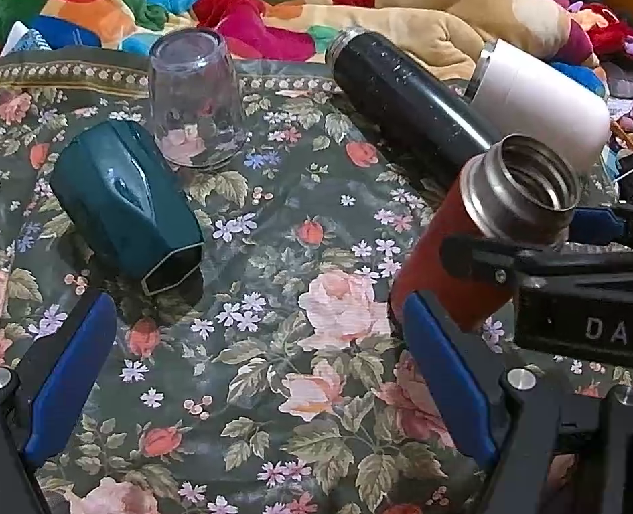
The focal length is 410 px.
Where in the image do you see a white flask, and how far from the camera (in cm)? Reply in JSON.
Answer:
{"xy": [540, 105], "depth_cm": 29.2}

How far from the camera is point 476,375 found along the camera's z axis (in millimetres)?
87

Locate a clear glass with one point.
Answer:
[195,102]

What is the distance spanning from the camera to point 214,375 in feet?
0.69

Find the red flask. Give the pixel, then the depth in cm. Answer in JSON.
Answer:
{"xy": [439, 266], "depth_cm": 18.5}

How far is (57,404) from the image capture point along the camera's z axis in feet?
0.24

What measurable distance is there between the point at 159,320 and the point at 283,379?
0.08 m

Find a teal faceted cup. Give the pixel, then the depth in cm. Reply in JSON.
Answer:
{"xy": [132, 209], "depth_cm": 18.9}

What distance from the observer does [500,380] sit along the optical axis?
85 millimetres

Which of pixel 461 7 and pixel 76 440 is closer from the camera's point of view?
pixel 76 440

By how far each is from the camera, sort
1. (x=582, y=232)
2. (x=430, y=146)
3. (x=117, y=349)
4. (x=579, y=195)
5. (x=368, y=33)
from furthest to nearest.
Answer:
(x=368, y=33), (x=430, y=146), (x=117, y=349), (x=582, y=232), (x=579, y=195)

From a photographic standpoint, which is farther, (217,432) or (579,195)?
(217,432)

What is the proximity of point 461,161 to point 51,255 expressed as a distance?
0.28 metres

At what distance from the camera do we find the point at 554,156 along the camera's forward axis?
156 mm

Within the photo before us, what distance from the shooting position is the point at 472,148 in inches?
10.10

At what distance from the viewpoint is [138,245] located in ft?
0.63

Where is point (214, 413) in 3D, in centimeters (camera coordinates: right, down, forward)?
(-5.0, 8.3, 19.9)

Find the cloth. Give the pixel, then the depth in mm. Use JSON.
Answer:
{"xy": [259, 423], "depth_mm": 200}

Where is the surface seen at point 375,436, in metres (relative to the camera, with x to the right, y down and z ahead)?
(0.034, 0.097, 0.206)

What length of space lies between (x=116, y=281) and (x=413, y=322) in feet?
0.60

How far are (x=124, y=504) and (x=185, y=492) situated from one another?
0.03 m

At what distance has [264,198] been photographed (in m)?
0.28

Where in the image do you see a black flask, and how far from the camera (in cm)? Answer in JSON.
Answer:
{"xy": [406, 108], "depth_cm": 28.2}
